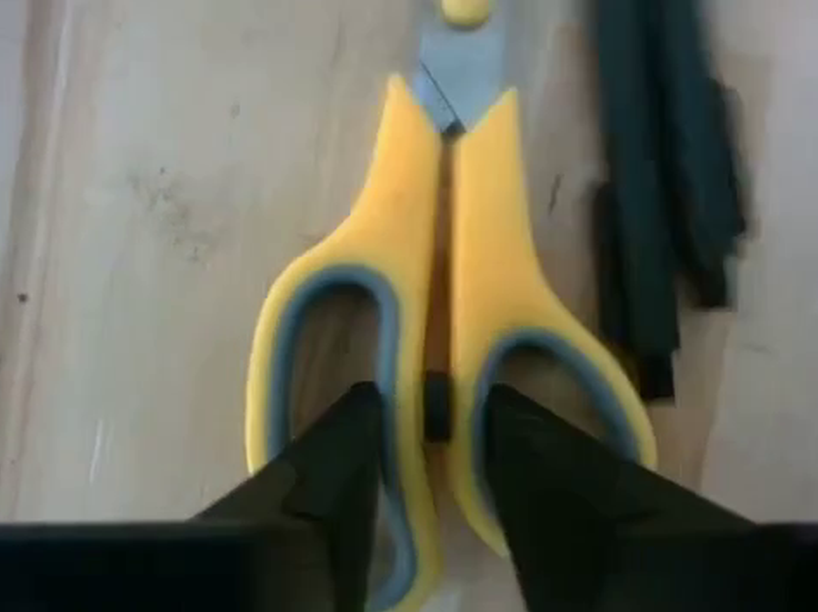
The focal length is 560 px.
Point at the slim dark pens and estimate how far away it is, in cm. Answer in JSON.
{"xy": [666, 159], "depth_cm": 9.2}
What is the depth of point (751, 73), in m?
0.091
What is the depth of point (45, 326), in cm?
10.0
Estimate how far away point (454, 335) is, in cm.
8.9
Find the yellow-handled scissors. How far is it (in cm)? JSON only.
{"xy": [496, 254], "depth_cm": 8.8}
